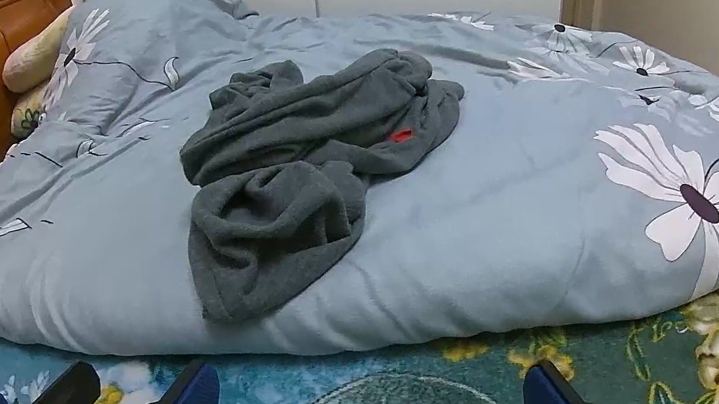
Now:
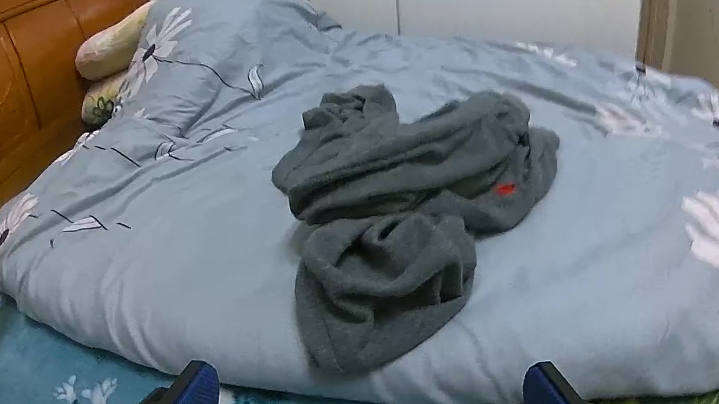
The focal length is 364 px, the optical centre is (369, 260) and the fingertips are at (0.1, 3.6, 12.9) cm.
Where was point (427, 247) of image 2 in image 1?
[305, 187]
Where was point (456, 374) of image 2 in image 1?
[350, 312]
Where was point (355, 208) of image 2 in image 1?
[241, 164]
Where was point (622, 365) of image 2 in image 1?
[535, 290]
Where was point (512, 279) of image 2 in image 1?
[406, 216]
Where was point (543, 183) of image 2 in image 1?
[442, 128]
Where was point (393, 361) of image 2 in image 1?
[284, 304]
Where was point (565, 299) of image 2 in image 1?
[463, 229]
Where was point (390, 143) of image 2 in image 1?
[270, 99]
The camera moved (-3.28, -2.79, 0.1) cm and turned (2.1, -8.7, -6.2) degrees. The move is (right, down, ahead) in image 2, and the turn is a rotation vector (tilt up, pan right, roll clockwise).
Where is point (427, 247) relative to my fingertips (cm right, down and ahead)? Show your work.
Same point in image 1: (305, 187)
Lens distortion: small
Corrected for the turn = (305, 187) rotated by (-2.1, 8.7, 6.2) degrees = (368, 198)
Shift in x = 368 - 427 = -59 px
Pixels from centre = 368 - 369 = -1 px
Depth = (focal length * move right - pixels from centre * move ahead) / shift = (364 * (-3.28) - (-1) * 0.1) / (-59) = (-1193.92 - (-0.1)) / (-59) = -1193.82 / (-59) = 20.2 cm
Right of the camera = (x - centre x) * depth / focal length = (427 - 369) * 20.2 / 364 = 3.2 cm
Down from the camera = (y - centre y) * depth / focal length = (247 - 260) * 20.2 / 364 = -0.7 cm
From the fingertips = (right, down, depth) - fingertips = (3.2, -0.7, 20.2) - (0.1, 3.6, 12.9) = (3.1, -4.3, 7.3) cm
Between the fingers? no
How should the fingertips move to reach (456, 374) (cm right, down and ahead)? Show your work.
Same point in image 1: (350, 312)
Lens distortion: too large to triangulate
Depth: about 19.0 cm
Right of the camera: about 4.9 cm
Down from the camera: about 6.3 cm
From the fingertips = (right, down, depth) - fingertips = (4.9, 6.3, 19.0) - (0.1, 3.6, 12.9) = (4.8, 2.7, 6.1) cm
Between the fingers? no
